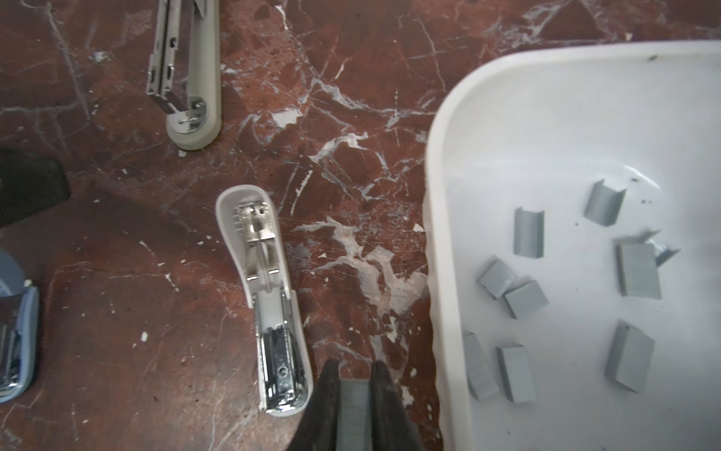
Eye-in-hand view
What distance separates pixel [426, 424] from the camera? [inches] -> 5.2
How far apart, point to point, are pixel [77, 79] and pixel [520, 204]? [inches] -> 13.5
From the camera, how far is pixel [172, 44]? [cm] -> 16.6
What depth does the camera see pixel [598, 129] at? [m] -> 0.126
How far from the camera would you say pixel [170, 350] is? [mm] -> 149
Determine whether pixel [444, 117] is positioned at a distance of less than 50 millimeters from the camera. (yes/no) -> No
